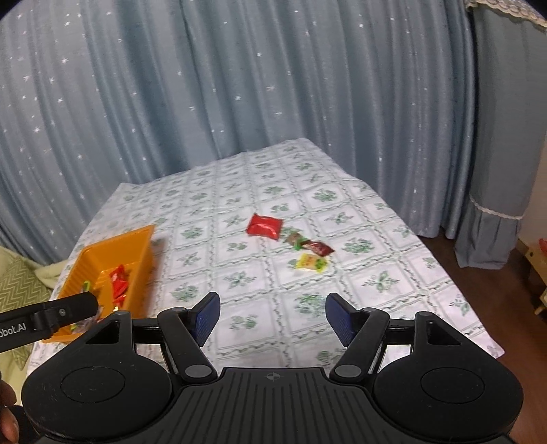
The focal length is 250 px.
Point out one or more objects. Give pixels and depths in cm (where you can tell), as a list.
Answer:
- cushion (17, 289)
- orange tray (137, 246)
- dark red candy (320, 248): 41.7 cm
- red packet (264, 225): 48.2 cm
- yellow candy (310, 263): 40.0 cm
- brown-green candy (295, 239): 44.9 cm

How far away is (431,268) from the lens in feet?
1.103

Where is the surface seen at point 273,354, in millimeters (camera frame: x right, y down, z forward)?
(1, 149, 299)

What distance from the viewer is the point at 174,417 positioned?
39 mm

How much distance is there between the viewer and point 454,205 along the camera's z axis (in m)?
1.189

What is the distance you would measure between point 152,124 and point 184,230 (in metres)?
0.580

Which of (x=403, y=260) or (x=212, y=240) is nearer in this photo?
(x=403, y=260)

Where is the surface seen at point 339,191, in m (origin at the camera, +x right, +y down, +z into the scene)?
(0.152, -0.102, 0.558)

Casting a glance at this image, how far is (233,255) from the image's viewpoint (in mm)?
470

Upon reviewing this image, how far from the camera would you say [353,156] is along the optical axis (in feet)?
3.547

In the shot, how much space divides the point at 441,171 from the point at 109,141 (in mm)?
1584

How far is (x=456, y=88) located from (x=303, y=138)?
847mm

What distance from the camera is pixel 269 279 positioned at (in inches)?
15.94

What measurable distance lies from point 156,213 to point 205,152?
0.353m

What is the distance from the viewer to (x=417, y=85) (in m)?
0.913

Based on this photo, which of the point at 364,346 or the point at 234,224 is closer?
the point at 364,346

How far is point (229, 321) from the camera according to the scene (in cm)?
35.3

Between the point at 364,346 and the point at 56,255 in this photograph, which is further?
the point at 56,255
